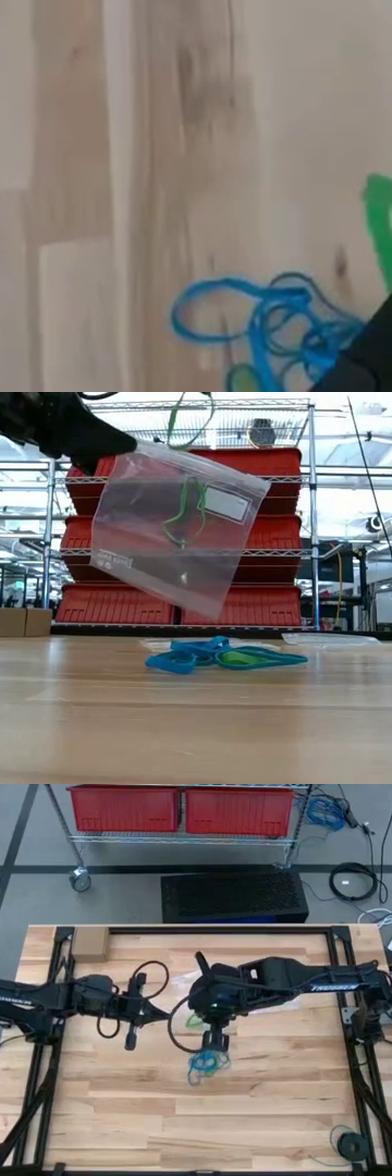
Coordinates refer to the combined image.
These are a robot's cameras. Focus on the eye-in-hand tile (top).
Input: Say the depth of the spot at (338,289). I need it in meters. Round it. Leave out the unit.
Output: 0.36
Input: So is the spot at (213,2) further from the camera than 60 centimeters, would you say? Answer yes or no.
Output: No.
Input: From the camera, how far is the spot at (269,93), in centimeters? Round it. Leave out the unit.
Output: 40
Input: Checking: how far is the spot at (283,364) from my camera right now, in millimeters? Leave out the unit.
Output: 363
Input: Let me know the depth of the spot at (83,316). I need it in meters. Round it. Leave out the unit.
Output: 0.40
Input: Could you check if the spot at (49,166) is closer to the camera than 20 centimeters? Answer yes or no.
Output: No.
